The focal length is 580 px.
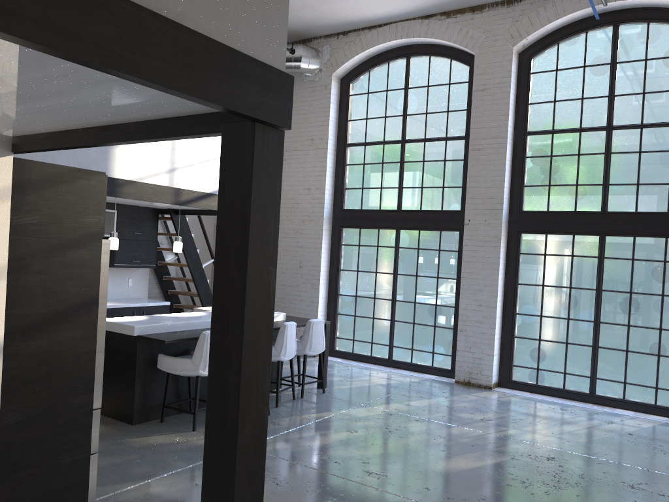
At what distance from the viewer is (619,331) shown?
7.46 meters

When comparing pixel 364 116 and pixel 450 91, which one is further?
pixel 364 116

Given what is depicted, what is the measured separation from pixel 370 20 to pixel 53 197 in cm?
696

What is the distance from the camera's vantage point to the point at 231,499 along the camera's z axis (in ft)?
6.48

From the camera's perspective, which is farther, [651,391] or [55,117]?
[651,391]

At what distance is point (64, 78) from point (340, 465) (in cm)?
385

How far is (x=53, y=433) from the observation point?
11.3 ft

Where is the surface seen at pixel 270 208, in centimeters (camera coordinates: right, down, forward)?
(-23, -18, 204)

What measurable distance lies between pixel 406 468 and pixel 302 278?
5.38 m

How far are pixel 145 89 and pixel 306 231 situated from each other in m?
7.94

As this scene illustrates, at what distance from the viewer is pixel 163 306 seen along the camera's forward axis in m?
8.57

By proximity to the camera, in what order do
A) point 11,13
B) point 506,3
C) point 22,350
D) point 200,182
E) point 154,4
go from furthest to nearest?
point 506,3, point 200,182, point 22,350, point 154,4, point 11,13

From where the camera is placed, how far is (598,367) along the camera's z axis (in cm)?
759

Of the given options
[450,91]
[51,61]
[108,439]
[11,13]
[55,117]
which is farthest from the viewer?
[450,91]

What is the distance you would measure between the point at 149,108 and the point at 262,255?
0.77m

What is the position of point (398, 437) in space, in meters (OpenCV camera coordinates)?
(0.62, 1.74, 5.67)

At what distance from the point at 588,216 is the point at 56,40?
7.45m

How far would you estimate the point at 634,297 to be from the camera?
24.2 ft

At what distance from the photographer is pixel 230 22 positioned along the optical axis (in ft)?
6.05

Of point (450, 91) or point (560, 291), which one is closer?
point (560, 291)

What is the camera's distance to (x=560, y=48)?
7952mm

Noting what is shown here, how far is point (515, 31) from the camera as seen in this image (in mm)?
7968

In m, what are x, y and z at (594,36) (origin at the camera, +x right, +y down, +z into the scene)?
(3.46, -2.97, 7.71)
